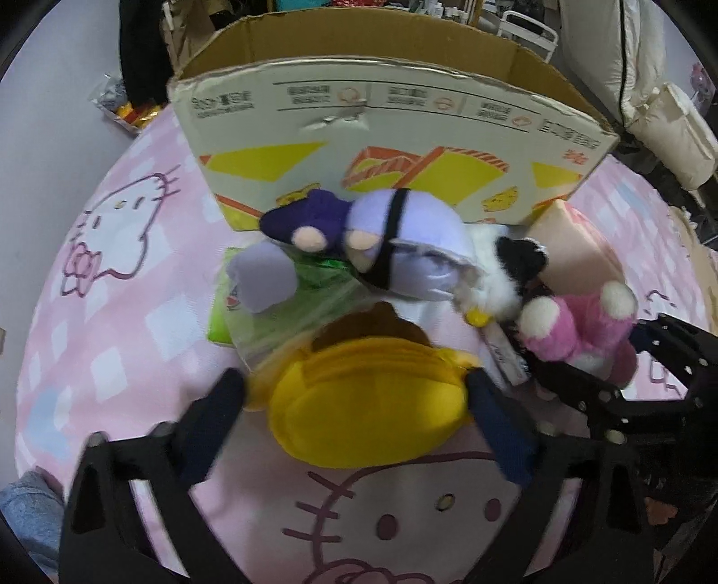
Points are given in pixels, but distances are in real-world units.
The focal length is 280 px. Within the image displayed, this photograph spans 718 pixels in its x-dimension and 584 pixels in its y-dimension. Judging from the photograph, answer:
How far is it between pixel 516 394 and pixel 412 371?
10.5 cm

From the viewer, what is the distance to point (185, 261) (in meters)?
0.161

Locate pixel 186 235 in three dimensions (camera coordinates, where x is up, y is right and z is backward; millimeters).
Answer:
(41, -120, -168)

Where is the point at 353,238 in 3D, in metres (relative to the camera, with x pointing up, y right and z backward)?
(0.022, -0.001, -0.110)

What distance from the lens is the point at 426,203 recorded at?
112 millimetres

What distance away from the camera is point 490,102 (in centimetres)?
8.6

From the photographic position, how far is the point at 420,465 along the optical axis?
125 millimetres

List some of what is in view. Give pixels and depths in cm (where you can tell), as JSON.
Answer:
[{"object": "open printed cardboard box", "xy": [386, 117], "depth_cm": 9.8}, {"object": "pink checked cartoon-cat bedsheet", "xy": [112, 315]}, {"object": "crinkly green plastic packet", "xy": [287, 306]}, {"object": "black strap", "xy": [383, 258], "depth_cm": 11.0}]

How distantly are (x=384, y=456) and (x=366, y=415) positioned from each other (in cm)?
3.0

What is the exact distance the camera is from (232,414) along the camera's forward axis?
9.0 centimetres

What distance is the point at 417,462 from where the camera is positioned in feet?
0.412

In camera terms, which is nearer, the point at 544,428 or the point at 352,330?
the point at 544,428

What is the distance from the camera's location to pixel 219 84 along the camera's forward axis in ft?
0.232

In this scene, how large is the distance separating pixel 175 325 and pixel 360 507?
15.1cm

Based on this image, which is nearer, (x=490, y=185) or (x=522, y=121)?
(x=522, y=121)

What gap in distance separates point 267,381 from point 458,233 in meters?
0.099

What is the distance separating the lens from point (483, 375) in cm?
9.8
